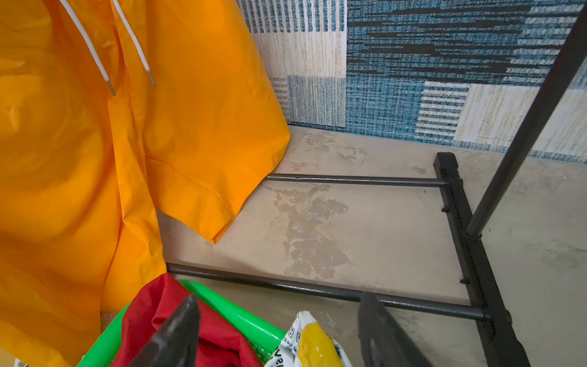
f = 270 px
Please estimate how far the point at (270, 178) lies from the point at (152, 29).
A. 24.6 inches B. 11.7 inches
B. 11.7 inches

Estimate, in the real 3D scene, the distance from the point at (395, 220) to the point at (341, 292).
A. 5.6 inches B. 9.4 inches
A. 5.6 inches

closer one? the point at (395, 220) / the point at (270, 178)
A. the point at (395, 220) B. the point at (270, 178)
A. the point at (395, 220)

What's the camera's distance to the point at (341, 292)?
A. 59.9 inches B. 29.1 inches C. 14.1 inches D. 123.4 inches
C. 14.1 inches

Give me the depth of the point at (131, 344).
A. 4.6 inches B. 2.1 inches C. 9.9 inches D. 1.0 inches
C. 9.9 inches

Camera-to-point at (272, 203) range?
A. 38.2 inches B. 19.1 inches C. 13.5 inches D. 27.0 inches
B. 19.1 inches

